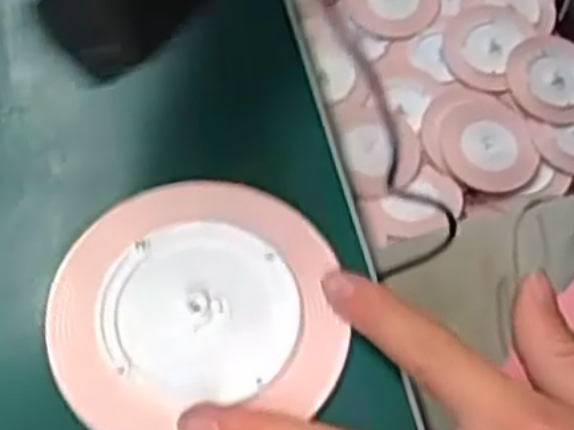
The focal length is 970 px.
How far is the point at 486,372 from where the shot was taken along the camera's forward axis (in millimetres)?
296

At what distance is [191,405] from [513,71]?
0.786 meters

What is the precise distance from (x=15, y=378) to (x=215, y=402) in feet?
0.235

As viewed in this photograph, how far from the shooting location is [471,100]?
1.004 metres

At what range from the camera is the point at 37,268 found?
0.347 meters

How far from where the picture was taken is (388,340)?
1.042 ft

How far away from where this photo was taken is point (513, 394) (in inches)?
11.35

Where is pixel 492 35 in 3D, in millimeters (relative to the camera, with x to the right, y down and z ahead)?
(216, -189, 1041)

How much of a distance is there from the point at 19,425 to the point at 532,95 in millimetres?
792

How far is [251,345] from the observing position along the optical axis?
32.7 cm

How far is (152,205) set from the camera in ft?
1.154

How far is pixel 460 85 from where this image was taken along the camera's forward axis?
3.337ft

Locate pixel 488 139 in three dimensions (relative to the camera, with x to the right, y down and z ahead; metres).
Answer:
(0.201, -0.075, 0.985)

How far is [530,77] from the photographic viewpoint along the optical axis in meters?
1.021

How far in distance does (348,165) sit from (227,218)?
641 millimetres

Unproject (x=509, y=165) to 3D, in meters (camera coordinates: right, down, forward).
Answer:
(0.220, -0.049, 0.978)
